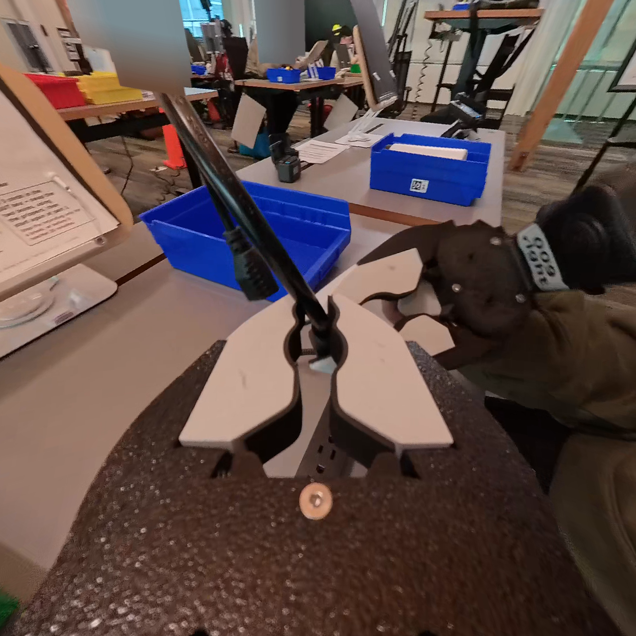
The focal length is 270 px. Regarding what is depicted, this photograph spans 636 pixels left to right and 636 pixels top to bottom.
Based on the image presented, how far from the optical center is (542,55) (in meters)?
4.115

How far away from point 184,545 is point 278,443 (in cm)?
3.0

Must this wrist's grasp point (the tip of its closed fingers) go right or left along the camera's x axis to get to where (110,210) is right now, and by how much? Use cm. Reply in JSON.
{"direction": "left", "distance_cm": 30.6}

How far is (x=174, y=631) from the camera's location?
3.6cm

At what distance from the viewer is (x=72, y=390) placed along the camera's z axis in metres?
0.323

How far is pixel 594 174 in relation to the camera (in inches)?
123.12

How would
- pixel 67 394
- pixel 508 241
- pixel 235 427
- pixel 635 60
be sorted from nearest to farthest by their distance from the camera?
pixel 235 427
pixel 508 241
pixel 67 394
pixel 635 60

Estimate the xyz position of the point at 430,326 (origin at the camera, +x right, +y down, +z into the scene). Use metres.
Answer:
(0.072, 0.005, 0.170)

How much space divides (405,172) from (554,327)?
0.588 metres

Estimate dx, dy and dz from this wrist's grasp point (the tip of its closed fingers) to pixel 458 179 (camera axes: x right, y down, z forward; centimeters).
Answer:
(33.8, -32.3, 49.8)

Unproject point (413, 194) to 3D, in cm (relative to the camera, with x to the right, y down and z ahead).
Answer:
(25.8, -33.1, 71.8)

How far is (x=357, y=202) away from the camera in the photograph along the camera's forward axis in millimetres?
690

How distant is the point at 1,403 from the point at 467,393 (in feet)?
1.567

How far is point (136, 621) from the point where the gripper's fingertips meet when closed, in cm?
12.1

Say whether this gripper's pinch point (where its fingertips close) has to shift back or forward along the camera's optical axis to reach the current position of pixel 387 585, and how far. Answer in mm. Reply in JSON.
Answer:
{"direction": "back", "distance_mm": 103}

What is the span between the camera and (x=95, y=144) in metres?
3.715

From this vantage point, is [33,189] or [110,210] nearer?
[33,189]

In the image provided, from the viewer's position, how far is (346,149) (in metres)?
1.055

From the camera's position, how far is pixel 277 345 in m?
0.091

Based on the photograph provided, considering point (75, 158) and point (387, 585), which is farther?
point (75, 158)

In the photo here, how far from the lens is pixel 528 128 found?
2.873 m

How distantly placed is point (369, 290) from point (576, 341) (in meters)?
0.209

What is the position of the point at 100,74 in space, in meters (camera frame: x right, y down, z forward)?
(-1.171, -1.312, 1.435)

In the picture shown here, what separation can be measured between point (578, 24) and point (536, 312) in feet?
13.057

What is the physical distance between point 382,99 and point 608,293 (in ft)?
5.615

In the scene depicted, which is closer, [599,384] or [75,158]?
[599,384]

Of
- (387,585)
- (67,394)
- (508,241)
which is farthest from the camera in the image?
(67,394)
